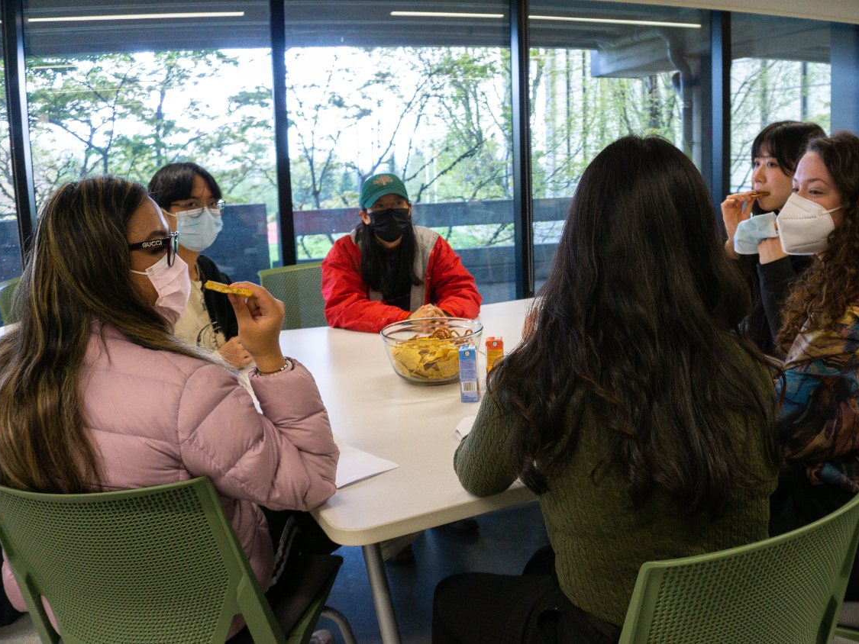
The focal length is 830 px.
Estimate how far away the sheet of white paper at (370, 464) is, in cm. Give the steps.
Edge pixels: (336, 466), (398, 466)
True span ~ 11.3 cm
Apparent span = 398 - 336 = 62 px
Depth = focal length * true span / apparent span = 830 * 11.3 / 62 = 151.3 cm
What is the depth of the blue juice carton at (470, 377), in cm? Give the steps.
Edge pixels: (467, 345), (470, 403)
True span ~ 13.3 cm
Apparent span = sqrt((470 - 467)**2 + (403 - 345)**2) = 58 px
Depth = focal length * true span / apparent span = 830 * 13.3 / 58 = 190.3 cm
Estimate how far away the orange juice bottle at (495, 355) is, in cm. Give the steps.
Edge pixels: (488, 337), (489, 372)
True span ~ 8.9 cm
Apparent span = sqrt((489 - 488)**2 + (372 - 337)**2) = 35 px
Depth = focal length * true span / apparent span = 830 * 8.9 / 35 = 211.1 cm
